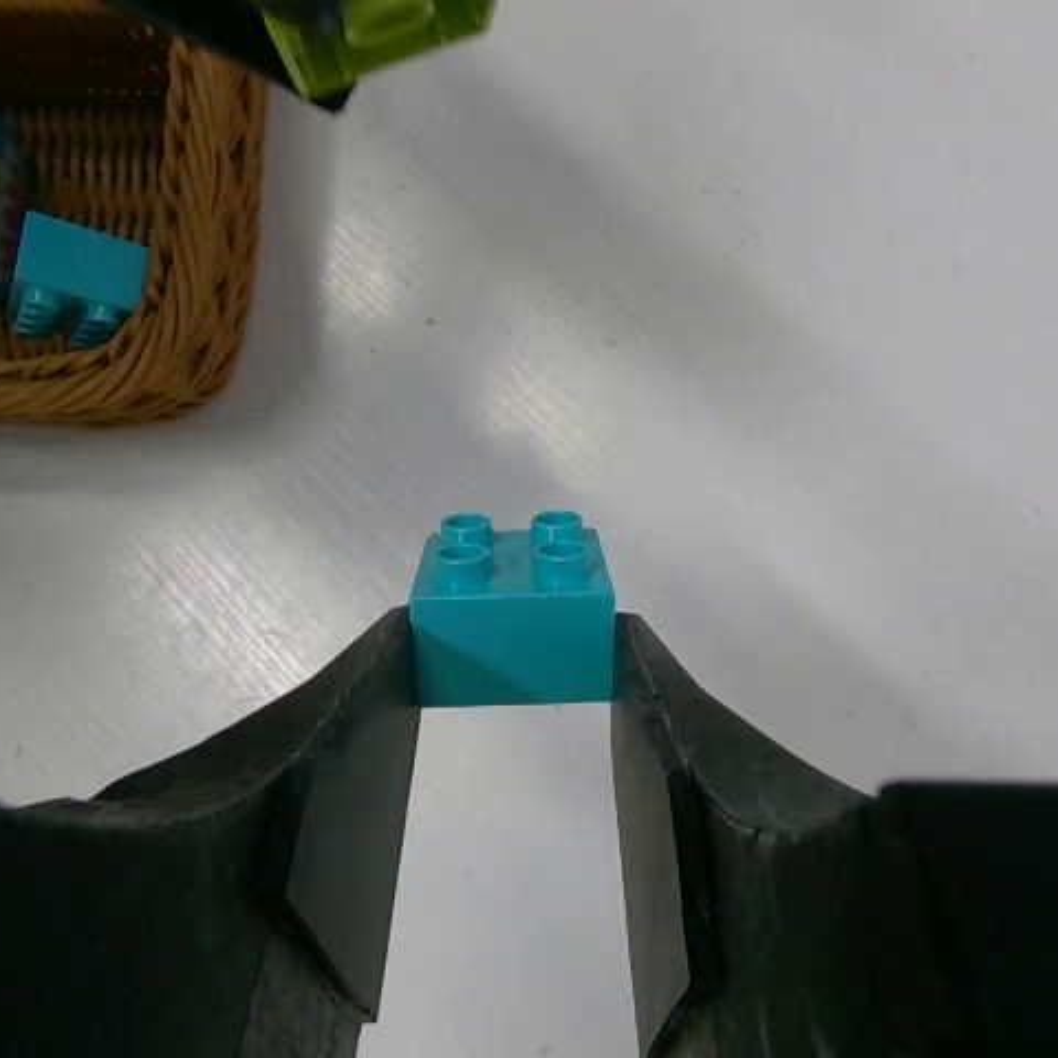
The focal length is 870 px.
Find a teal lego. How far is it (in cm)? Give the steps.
Pixel: (512, 613)
Edges: (410, 611), (613, 607)
Size in the image = √((613 − 410)² + (611 − 607)²) = 203 px
True size ≈ 3.2 cm
Distance from the camera = focal length × true size / size in the image = 870 × 3.2 / 203 = 13.7 cm
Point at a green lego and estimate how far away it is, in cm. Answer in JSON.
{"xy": [375, 31], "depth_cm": 12.5}
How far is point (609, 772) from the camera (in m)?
0.28
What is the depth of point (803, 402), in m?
0.30
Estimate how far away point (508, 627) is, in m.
0.14
